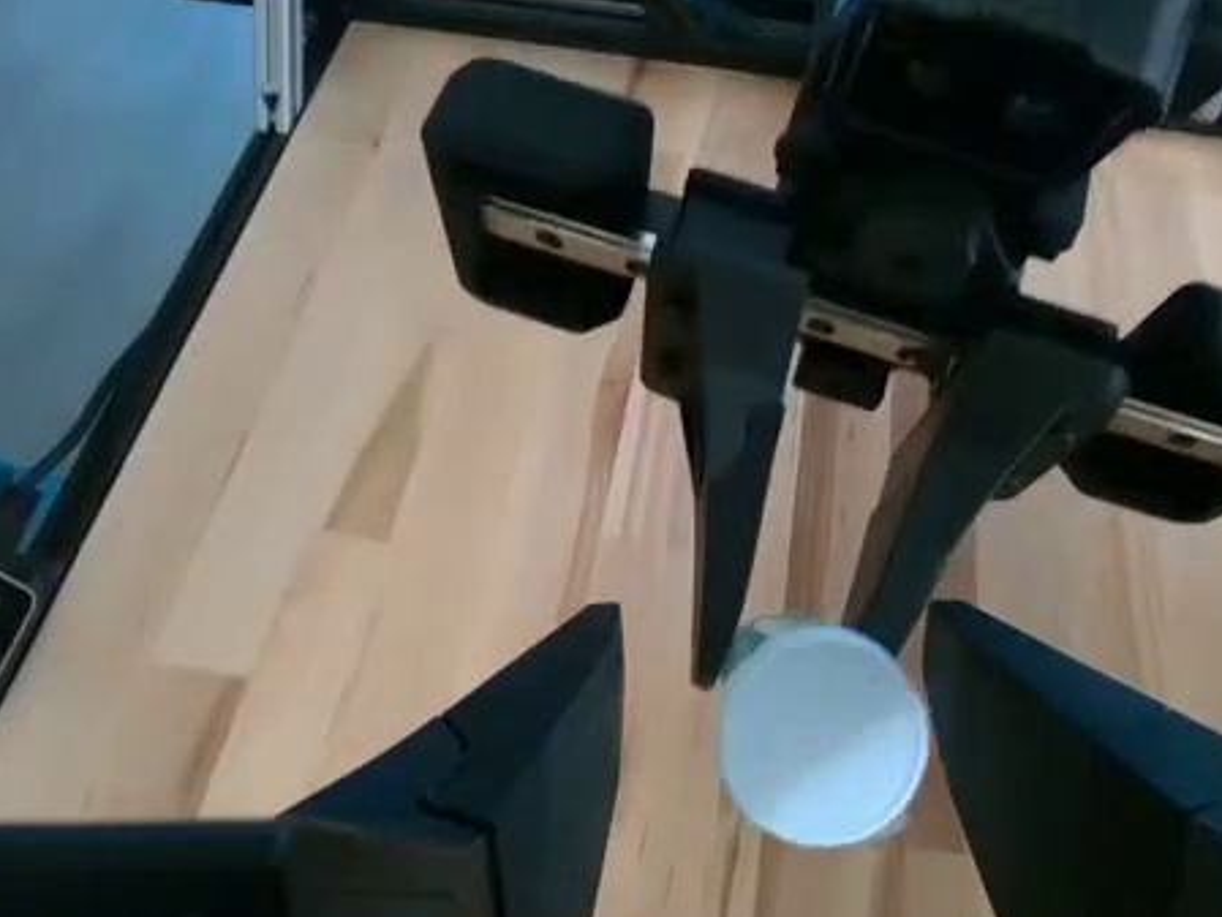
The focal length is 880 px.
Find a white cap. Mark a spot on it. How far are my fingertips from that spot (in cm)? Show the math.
Where the fingertips would meet: pixel (791, 635), depth ≈ 10.9 cm
White cap: pixel (826, 725), depth ≈ 10.9 cm
Forward = object depth - fingertip depth = 10.9 - 10.9 = 0.0 cm
Right of the fingertips ≈ 0.4 cm
Down from the fingertips ≈ 1.1 cm
Total distance = sqrt(forward^2 + right^2 + down^2) = sqrt(0.0^2 + 0.4^2 + 1.1^2) = 1.2 cm
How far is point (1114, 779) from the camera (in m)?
0.066
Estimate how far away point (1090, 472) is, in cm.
20.2
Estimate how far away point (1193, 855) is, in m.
0.057
